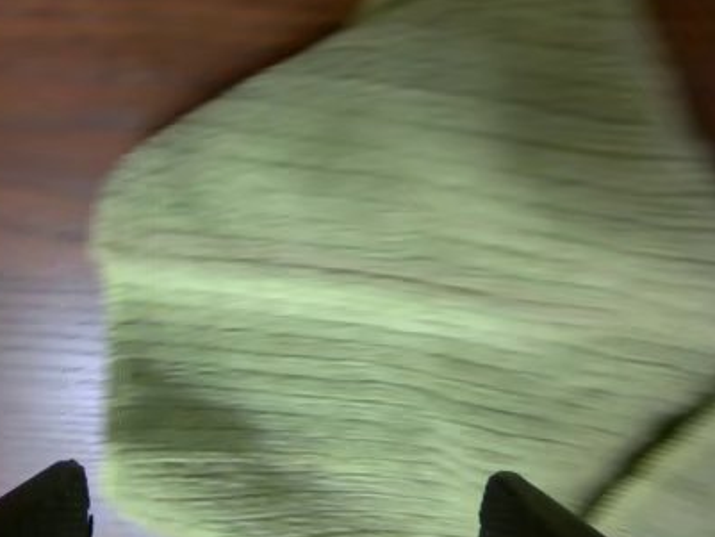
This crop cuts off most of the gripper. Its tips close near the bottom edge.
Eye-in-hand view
> how much distance between gripper fingers and the green cloth at <441, 279>
4.7 inches
